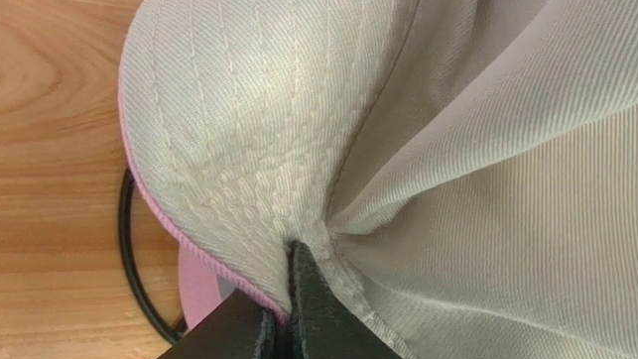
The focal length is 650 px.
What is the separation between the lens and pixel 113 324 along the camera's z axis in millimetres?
262

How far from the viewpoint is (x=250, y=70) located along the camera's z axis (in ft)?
0.39

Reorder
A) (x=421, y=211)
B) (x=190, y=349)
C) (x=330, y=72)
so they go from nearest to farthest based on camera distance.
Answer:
(x=190, y=349) < (x=330, y=72) < (x=421, y=211)

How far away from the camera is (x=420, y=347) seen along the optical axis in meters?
0.16

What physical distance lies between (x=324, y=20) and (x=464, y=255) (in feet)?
0.20

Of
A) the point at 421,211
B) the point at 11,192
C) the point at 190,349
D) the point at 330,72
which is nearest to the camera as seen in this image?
the point at 190,349

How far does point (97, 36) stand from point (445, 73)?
0.560ft

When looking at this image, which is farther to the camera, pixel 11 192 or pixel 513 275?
pixel 11 192

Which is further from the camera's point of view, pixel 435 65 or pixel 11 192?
pixel 11 192

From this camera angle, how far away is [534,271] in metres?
0.14

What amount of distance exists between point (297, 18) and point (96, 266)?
17.3 centimetres

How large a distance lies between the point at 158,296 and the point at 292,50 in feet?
0.59

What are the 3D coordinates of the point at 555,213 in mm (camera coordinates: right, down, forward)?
(52, 8, 144)

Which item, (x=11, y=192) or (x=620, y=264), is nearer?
(x=620, y=264)

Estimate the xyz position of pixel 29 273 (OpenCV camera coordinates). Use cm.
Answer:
(-11.2, 3.6, 24.2)

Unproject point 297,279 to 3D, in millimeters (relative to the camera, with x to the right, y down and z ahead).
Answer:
(-4, 18, 118)

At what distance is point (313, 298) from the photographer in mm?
108

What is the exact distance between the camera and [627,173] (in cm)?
13.8

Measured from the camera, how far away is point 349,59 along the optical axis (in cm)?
13.3

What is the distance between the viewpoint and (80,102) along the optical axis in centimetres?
25.7

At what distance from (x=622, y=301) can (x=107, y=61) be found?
21.2cm

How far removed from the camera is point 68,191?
0.25 m

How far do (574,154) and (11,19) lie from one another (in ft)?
0.68
